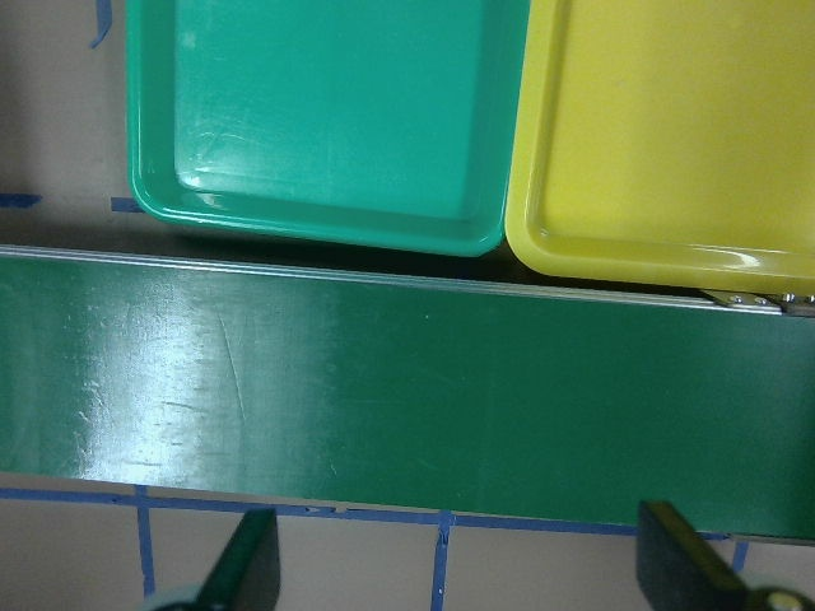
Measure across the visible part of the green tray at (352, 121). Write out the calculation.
Actual size ~ 24.4 cm
Edge pixels: (129, 127), (513, 127)
Apparent size = 513 - 129 = 384 px
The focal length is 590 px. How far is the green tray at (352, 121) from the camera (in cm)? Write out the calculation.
Depth = focal length * actual size / apparent size = 590 * 24.4 / 384 = 37.5 cm
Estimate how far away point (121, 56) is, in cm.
38.8
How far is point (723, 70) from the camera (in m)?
0.374
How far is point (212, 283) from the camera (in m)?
0.353
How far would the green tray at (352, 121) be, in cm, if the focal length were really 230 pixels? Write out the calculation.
Depth = focal length * actual size / apparent size = 230 * 24.4 / 384 = 14.6 cm
